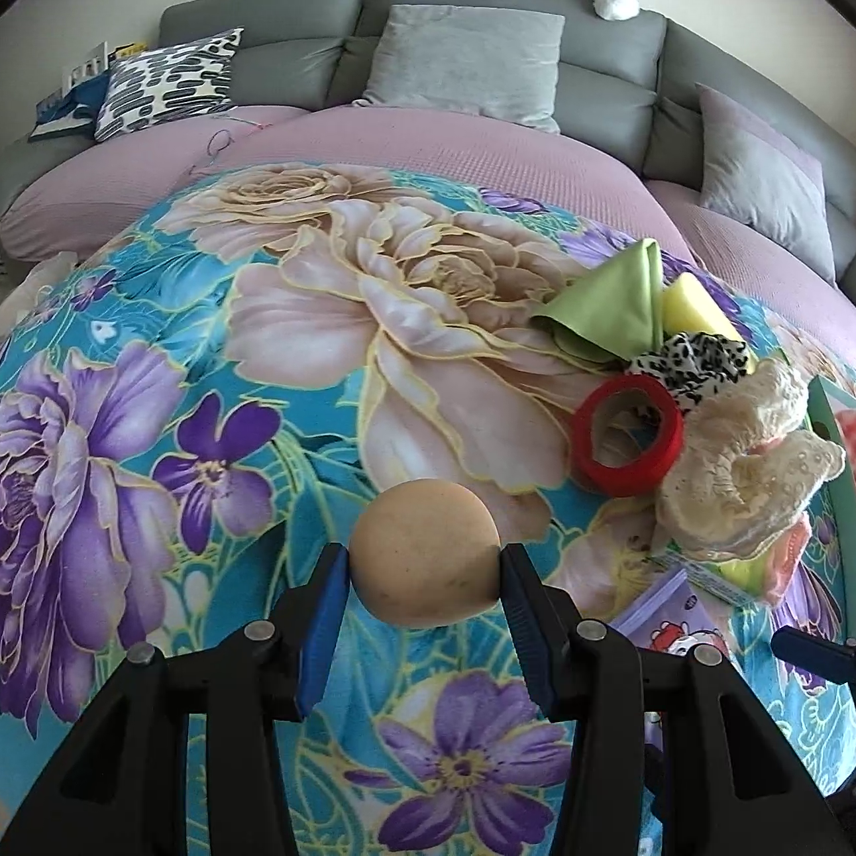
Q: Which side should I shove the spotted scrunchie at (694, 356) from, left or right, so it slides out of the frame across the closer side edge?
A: Left.
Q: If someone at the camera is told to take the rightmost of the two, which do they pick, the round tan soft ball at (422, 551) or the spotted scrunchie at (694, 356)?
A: The spotted scrunchie.
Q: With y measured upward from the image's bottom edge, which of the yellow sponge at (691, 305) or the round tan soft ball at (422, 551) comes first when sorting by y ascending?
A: The round tan soft ball.
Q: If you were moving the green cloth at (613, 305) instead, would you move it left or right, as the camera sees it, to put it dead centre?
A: Left.
